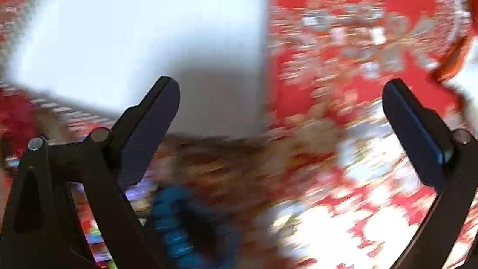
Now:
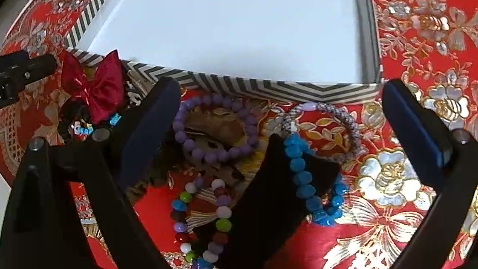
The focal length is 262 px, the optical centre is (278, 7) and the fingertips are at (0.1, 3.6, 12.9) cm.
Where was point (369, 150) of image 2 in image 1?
[268, 199]
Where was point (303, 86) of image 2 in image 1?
[181, 135]
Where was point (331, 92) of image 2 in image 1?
[208, 142]
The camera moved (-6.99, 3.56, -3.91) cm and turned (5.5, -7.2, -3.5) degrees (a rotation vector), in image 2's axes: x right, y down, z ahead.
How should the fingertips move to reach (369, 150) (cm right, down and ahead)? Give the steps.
Same point in image 1: (268, 199)
Lens distortion: too large to triangulate
Estimated depth: about 17.0 cm
Right of the camera: about 6.9 cm
Down from the camera: about 11.0 cm
Offset = (right, down, depth) - fingertips = (6.9, 11.0, 17.0) - (0.1, 3.6, 12.9) = (6.8, 7.4, 4.1) cm
Would closing now pinch that exact spot? no
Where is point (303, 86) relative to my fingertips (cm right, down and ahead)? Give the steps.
Same point in image 1: (181, 135)
Lens distortion: too large to triangulate
Estimated depth: about 18.3 cm
Right of the camera: about 1.8 cm
Down from the camera: about 5.7 cm
Offset = (right, down, depth) - fingertips = (1.8, 5.7, 18.3) - (0.1, 3.6, 12.9) = (1.7, 2.1, 5.4) cm
Would closing now pinch that exact spot? no
